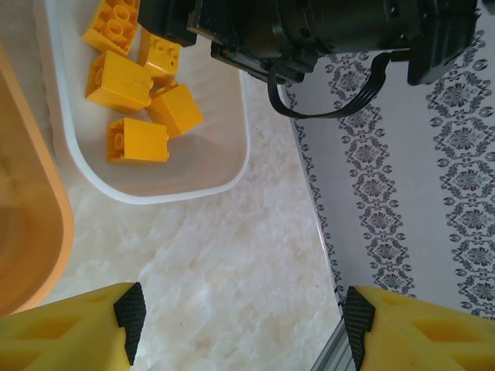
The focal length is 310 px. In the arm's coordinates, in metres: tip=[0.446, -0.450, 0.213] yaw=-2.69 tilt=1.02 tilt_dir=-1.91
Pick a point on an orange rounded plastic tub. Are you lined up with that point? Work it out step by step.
Orange rounded plastic tub: pixel (36, 223)
Spot straight below the gripper: (45, 266)
Offset right in the picture ≈ -0.017 m
Offset up in the picture ≈ 0.028 m
Picture right, in the arm's axes = (cos(yaw), sin(yaw)) = (cos(-2.69), sin(-2.69)) = (-0.900, -0.436)
Picture up, in the arm's axes = (-sin(yaw), cos(yaw)) = (0.436, -0.900)
Move = offset right × picture right + offset up × picture up = -0.017 × (-0.900, -0.436) + 0.028 × (0.436, -0.900) = (0.028, -0.018) m
Goal = tip + move = (0.446, -0.450) + (0.028, -0.018) = (0.474, -0.468) m
Length of the move = √(0.028² + (-0.018)²) = 0.033 m
Lined up (within 0.02 m)? 0.033 ≥ 0.02, so no
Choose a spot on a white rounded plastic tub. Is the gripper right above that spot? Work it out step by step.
White rounded plastic tub: pixel (206, 162)
Spot straight below the gripper: (45, 266)
Offset right in the picture ≈ 0.130 m
Offset up in the picture ≈ 0.100 m
Picture right, in the arm's axes = (cos(yaw), sin(yaw)) = (cos(-2.69), sin(-2.69)) = (-0.900, -0.436)
Picture up, in the arm's axes = (-sin(yaw), cos(yaw)) = (0.436, -0.900)
Move = offset right × picture right + offset up × picture up = 0.130 × (-0.900, -0.436) + 0.100 × (0.436, -0.900) = (-0.073, -0.147) m
Goal = tip + move = (0.446, -0.450) + (-0.073, -0.147) = (0.373, -0.597) m
Length of the move = √((-0.073)² + (-0.147)²) = 0.164 m
Lined up (within 0.02 m)? 0.164 ≥ 0.02, so no
